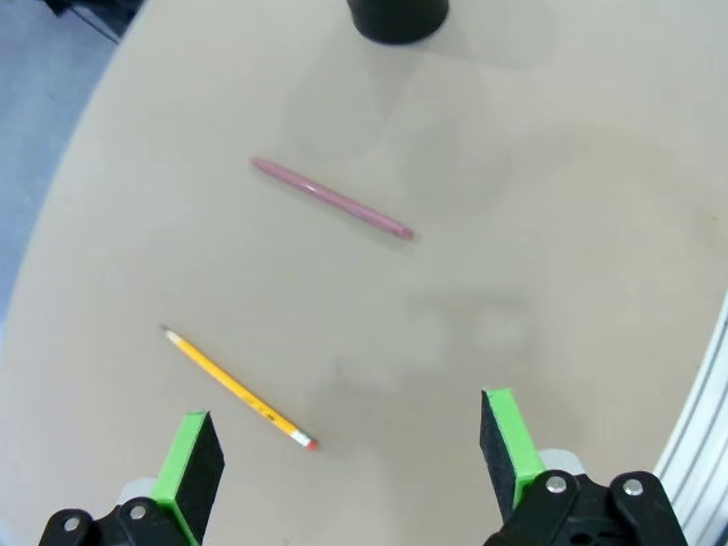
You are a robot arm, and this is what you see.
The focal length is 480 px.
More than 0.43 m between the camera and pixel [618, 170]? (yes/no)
no
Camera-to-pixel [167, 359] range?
about 0.378 m
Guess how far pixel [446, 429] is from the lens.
about 0.324 m
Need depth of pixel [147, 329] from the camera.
about 0.385 m
